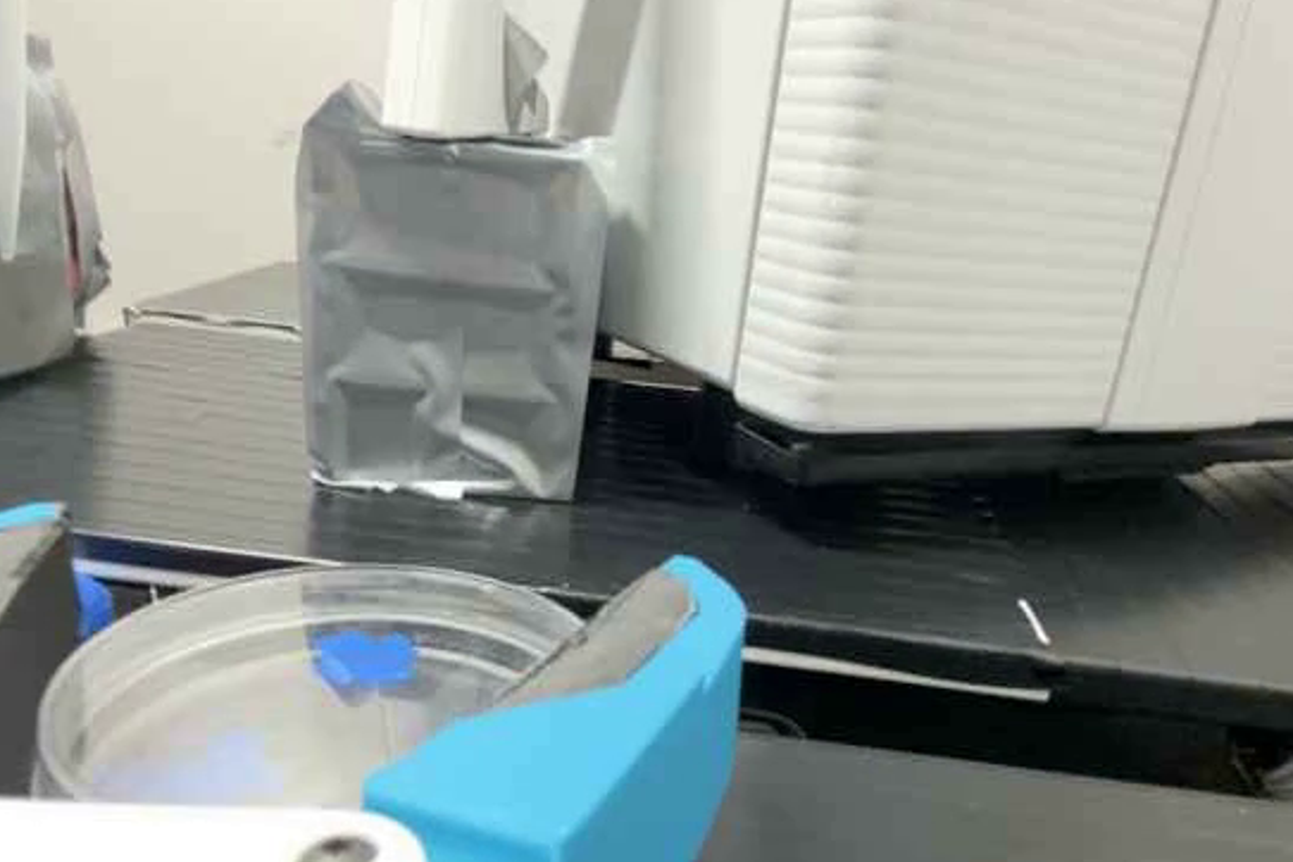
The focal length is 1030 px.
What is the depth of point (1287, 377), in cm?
39.9
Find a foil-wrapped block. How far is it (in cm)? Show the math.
Pixel: (451, 301)
Opposite edges: (424, 495), (458, 139)
Apparent size = sqrt((458 - 424)^2 + (495 - 139)^2) = 358 px
Real size ≈ 11.5 cm
Distance = focal length * real size / apparent size = 1030 * 11.5 / 358 = 33.1 cm
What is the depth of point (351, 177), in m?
0.313
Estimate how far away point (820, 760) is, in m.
0.195
